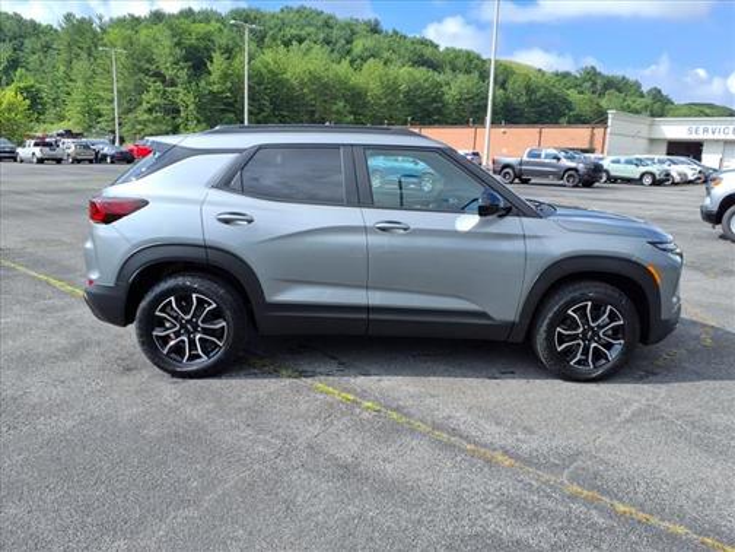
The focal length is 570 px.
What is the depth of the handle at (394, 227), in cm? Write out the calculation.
Edge pixels: (374, 226), (410, 227)
Actual size ≈ 23.2 cm
Size in pixels = sqrt((410 - 374)^2 + (227 - 226)^2) = 36 px
Depth = focal length * actual size / size in pixels = 570 * 23.2 / 36 = 367.3 cm
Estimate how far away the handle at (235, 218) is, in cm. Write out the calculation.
Edge pixels: (216, 218), (253, 218)
Actual size ≈ 23.3 cm
Size in pixels = 253 - 216 = 37 px
Depth = focal length * actual size / size in pixels = 570 * 23.3 / 37 = 358.9 cm
